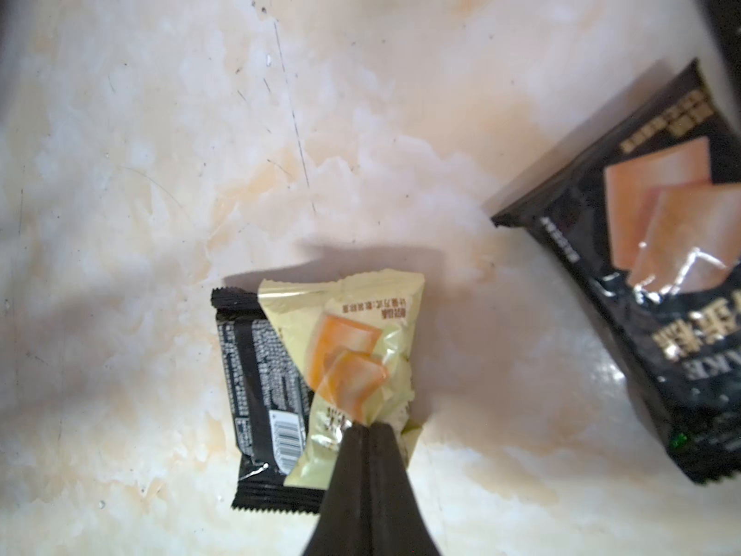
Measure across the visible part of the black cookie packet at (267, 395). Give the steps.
Physical span ≈ 7.8 cm
Edge pixels: (258, 303), (279, 510)
Apparent span = √((279 - 258)² + (510 - 303)²) = 208 px
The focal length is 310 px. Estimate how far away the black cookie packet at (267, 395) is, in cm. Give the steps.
Depth = focal length × physical span / apparent span = 310 × 7.8 / 208 = 11.6 cm
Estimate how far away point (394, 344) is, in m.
0.095
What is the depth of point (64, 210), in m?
0.180
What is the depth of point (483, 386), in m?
0.108
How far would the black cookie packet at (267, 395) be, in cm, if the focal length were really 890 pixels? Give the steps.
Depth = focal length × physical span / apparent span = 890 × 7.8 / 208 = 33.4 cm
